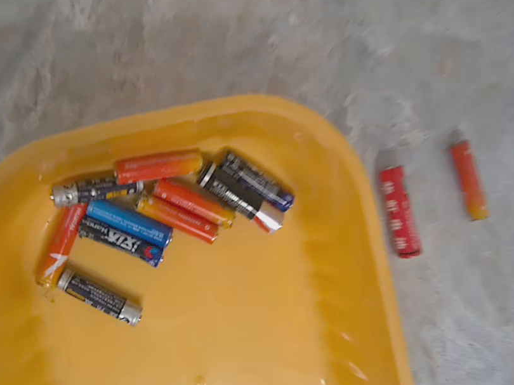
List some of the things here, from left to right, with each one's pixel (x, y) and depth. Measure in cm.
orange battery: [57, 255]; 20.4 cm
black battery: [75, 284]; 20.5 cm
black battery: [87, 191]; 20.4 cm
black battery: [90, 228]; 20.7 cm
blue battery: [140, 226]; 21.0 cm
orange battery: [153, 167]; 20.7 cm
orange battery: [160, 210]; 21.2 cm
orange battery: [192, 201]; 21.4 cm
black battery: [228, 189]; 21.5 cm
black battery: [271, 190]; 22.0 cm
red battery: [406, 242]; 23.5 cm
orange battery: [466, 167]; 23.8 cm

